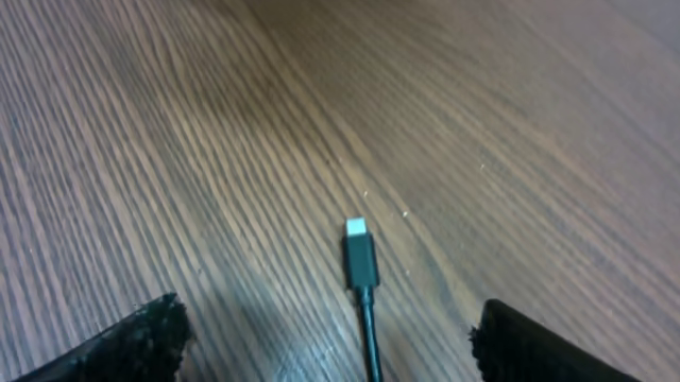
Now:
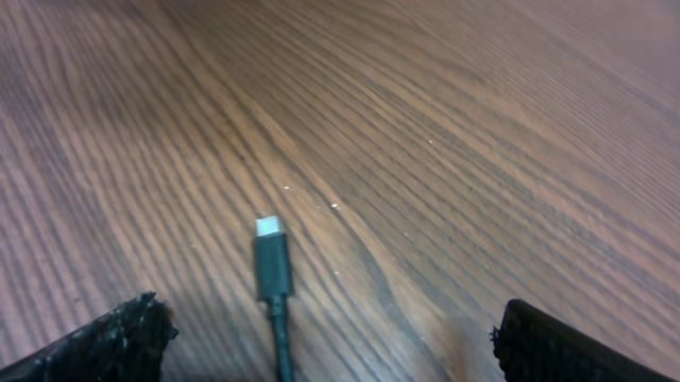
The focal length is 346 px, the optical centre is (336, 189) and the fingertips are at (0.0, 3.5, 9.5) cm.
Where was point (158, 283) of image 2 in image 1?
[264, 265]
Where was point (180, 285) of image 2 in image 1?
[281, 269]
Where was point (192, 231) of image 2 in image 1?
[289, 223]
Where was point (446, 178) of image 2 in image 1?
[495, 200]
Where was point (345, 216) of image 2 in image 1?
[414, 225]
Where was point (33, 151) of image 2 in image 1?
[152, 133]
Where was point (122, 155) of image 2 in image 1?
[226, 147]
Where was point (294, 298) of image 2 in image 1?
[376, 290]
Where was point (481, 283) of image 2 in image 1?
[521, 295]
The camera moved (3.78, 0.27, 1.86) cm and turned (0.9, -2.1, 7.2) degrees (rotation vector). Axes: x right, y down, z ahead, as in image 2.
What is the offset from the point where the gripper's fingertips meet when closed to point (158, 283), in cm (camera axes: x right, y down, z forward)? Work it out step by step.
Match in image 1: (264, 265)
Lens distortion: small
Without the rotation = (264, 265) rotated by (-0.9, 2.1, -7.2) degrees = (287, 278)
Parallax in x = 287 - 158 = 129 px
Pixels from centre = 287 - 336 = -49 px
Depth = (focal length * move right - pixels from centre * move ahead) / parallax = (346 * 3.78 - (-49) * 1.86) / 129 = (1307.88 - (-91.14)) / 129 = 1399.02 / 129 = 10.8 cm
Right of the camera = (x - centre x) * depth / focal length = (158 - 336) * 10.8 / 346 = -5.6 cm
Down from the camera = (y - centre y) * depth / focal length = (283 - 189) * 10.8 / 346 = 2.9 cm
Offset = (right, down, depth) - fingertips = (-5.6, 2.9, 10.8) - (0.0, 3.5, 9.5) = (-5.6, -0.6, 1.3) cm
Between the fingers? no
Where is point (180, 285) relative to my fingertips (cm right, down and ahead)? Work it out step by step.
Match in image 1: (281, 269)
Lens distortion: small
Without the rotation = (281, 269) rotated by (-0.9, 2.1, -7.2) degrees = (304, 280)
Parallax in x = 304 - 180 = 124 px
Pixels from centre = 304 - 336 = -32 px
Depth = (focal length * move right - pixels from centre * move ahead) / parallax = (346 * 3.78 - (-32) * 1.86) / 124 = (1307.88 - (-59.52)) / 124 = 1367.4 / 124 = 11.0 cm
Right of the camera = (x - centre x) * depth / focal length = (180 - 336) * 11.0 / 346 = -5.0 cm
Down from the camera = (y - centre y) * depth / focal length = (285 - 189) * 11.0 / 346 = 3.1 cm
Offset = (right, down, depth) - fingertips = (-5.0, 3.1, 11.0) - (0.0, 3.5, 9.5) = (-5.0, -0.4, 1.5) cm
Between the fingers? no
